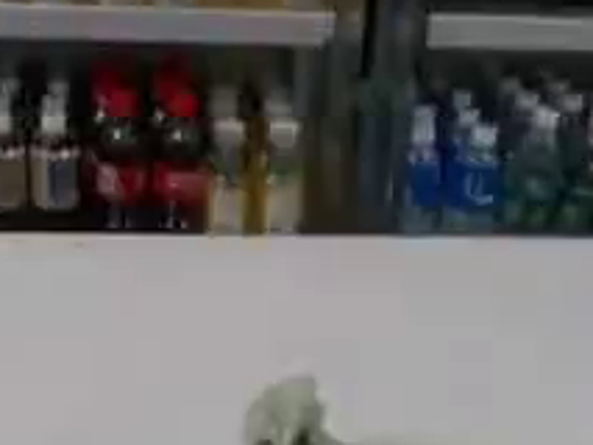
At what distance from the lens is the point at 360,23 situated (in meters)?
1.07

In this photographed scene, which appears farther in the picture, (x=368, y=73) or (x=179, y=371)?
(x=368, y=73)

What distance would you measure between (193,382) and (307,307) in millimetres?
73

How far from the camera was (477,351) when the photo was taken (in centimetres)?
37.3

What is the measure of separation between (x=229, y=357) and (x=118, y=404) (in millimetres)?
51

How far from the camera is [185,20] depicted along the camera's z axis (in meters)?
1.08

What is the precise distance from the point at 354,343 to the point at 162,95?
0.85 metres

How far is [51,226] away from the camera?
1.17 metres

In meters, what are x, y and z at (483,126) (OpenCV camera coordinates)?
(0.247, -0.129, 1.263)

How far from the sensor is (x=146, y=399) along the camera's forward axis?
323mm

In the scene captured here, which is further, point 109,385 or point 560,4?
point 560,4

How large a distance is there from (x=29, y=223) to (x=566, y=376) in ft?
3.01

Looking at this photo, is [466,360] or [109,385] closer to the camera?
[109,385]

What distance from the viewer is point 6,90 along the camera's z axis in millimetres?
1193

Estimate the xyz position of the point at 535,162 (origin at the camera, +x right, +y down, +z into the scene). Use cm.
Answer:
(31.4, -7.9, 124.8)

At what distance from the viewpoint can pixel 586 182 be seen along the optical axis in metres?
1.28

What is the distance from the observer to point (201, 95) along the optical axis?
1.27m

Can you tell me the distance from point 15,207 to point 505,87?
69.8 cm

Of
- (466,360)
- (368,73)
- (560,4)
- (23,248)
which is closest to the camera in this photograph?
(466,360)

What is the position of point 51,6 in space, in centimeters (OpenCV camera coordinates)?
(-28.5, -24.9, 104.7)

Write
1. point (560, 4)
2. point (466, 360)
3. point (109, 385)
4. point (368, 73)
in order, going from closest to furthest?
point (109, 385) → point (466, 360) → point (368, 73) → point (560, 4)

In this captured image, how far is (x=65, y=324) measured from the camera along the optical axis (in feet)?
1.18

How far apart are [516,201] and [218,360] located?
986mm
